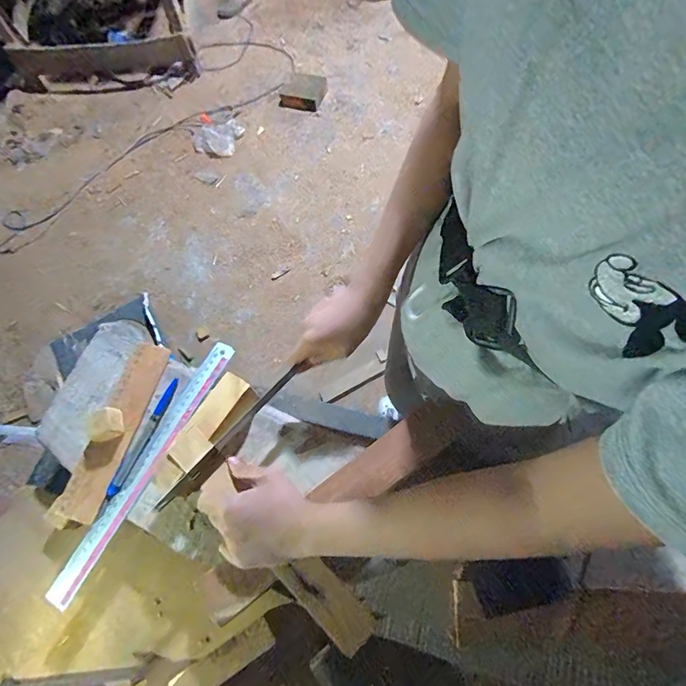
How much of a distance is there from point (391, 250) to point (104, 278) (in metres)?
1.443

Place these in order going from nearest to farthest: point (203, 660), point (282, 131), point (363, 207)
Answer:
point (203, 660)
point (363, 207)
point (282, 131)

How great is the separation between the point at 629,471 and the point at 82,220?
6.344ft

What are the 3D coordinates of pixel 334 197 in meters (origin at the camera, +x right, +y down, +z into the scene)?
(-0.032, -0.545, 1.551)

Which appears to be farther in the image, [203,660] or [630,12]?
[203,660]

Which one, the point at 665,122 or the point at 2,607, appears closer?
the point at 665,122

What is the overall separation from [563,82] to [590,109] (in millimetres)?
19

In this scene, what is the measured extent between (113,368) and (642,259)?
1.811 feet

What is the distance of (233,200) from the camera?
160.8 centimetres

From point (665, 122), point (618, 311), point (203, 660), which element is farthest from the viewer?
point (203, 660)

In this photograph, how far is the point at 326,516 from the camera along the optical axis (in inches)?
14.45

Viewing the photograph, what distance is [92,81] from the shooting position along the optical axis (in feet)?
6.394

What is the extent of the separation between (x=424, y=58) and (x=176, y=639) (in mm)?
2090

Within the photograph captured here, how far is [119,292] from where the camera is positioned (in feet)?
4.911

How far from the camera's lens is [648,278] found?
0.172m

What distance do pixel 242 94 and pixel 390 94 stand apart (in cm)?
64.9

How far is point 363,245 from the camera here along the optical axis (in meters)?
1.464

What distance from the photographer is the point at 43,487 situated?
1.772 feet

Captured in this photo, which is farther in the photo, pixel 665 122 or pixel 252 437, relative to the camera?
pixel 252 437

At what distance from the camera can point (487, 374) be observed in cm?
34.6

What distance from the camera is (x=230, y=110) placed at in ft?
5.794

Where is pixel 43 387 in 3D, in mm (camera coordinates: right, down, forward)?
(-1001, 148, 1381)

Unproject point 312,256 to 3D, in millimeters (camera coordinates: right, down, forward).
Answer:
(-110, -307, 1465)
